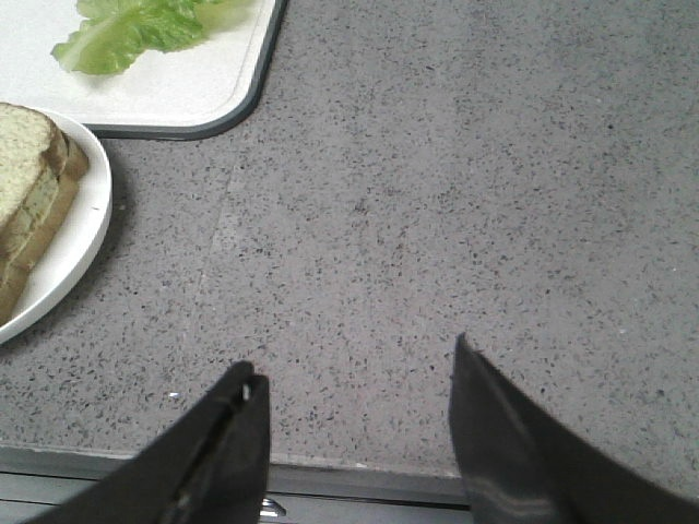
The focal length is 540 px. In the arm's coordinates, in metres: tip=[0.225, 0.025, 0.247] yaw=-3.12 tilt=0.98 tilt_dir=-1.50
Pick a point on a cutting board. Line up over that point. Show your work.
Cutting board: pixel (190, 93)
Where the gripper would land: (388, 515)
Gap right in the image ≈ -0.122 m
Gap up in the image ≈ 0.267 m
Image right, in the arm's axes = (cos(yaw), sin(yaw)) = (cos(-3.12), sin(-3.12)) = (-1.000, -0.022)
Image up, in the arm's axes = (-sin(yaw), cos(yaw)) = (0.022, -1.000)
Move = gap right * image right + gap up * image up = -0.122 * (-1.000, -0.022) + 0.267 * (0.022, -1.000) = (0.128, -0.264) m
Goal = tip + move = (0.225, 0.025) + (0.128, -0.264) = (0.353, -0.239) m
Distance to move = sqrt(0.128^2 + (-0.264)^2) = 0.293 m
Already lined up (within 0.02 m)? 0.293 >= 0.02, so no
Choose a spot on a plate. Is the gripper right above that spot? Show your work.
Plate: pixel (73, 248)
Where the gripper would land: (388, 515)
Gap right in the image ≈ -0.172 m
Gap up in the image ≈ 0.141 m
Image right, in the arm's axes = (cos(yaw), sin(yaw)) = (cos(-3.12), sin(-3.12)) = (-1.000, -0.022)
Image up, in the arm's axes = (-sin(yaw), cos(yaw)) = (0.022, -1.000)
Move = gap right * image right + gap up * image up = -0.172 * (-1.000, -0.022) + 0.141 * (0.022, -1.000) = (0.175, -0.137) m
Goal = tip + move = (0.225, 0.025) + (0.175, -0.137) = (0.400, -0.112) m
Distance to move = sqrt(0.175^2 + (-0.137)^2) = 0.222 m
Lined up (within 0.02 m)? 0.222 >= 0.02, so no
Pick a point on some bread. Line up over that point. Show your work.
Bread: pixel (42, 163)
Where the gripper would land: (388, 515)
Gap right in the image ≈ -0.180 m
Gap up in the image ≈ 0.174 m
Image right, in the arm's axes = (cos(yaw), sin(yaw)) = (cos(-3.12), sin(-3.12)) = (-1.000, -0.022)
Image up, in the arm's axes = (-sin(yaw), cos(yaw)) = (0.022, -1.000)
Move = gap right * image right + gap up * image up = -0.180 * (-1.000, -0.022) + 0.174 * (0.022, -1.000) = (0.184, -0.170) m
Goal = tip + move = (0.225, 0.025) + (0.184, -0.170) = (0.409, -0.145) m
Distance to move = sqrt(0.184^2 + (-0.170)^2) = 0.251 m
Already lined up (within 0.02 m)? 0.251 >= 0.02, so no
